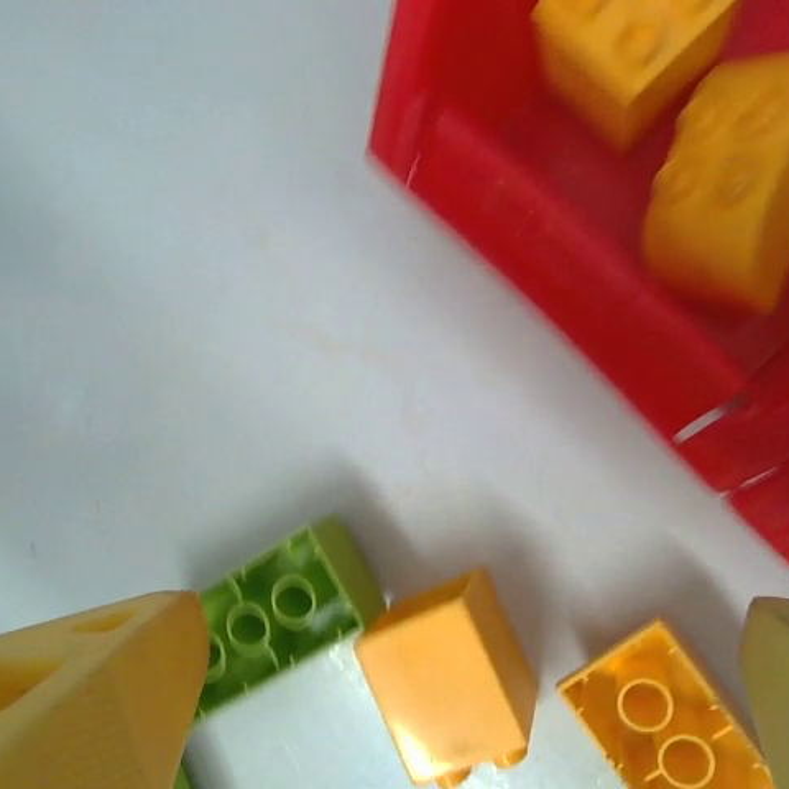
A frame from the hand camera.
- If this image were a map with north pointing up, which of the orange-yellow lego @ (738,188) or the orange lego @ (449,674) would lie further north?
a) the orange-yellow lego
b) the orange lego
- a) the orange-yellow lego
- A curtain is lowered over the photo from its top edge. Which of the orange-yellow lego @ (738,188) or the green lego @ (308,592) gets covered first?
a) the green lego
b) the orange-yellow lego
- b) the orange-yellow lego
- Is the x-value of the orange lego @ (449,674) larger than that of the green lego @ (308,592) in the image?
a) no
b) yes
- b) yes
- Trimming a strip off just one side edge, which side, left or right, would you crop to cut out the orange-yellow lego @ (738,188) but keep the orange lego @ (449,674)?
a) left
b) right
- b) right
- A guess about which side of the green lego @ (308,592) the orange-yellow lego @ (738,188) is on turned out incorrect. Which side was guessed, left or right?
a) left
b) right
- a) left
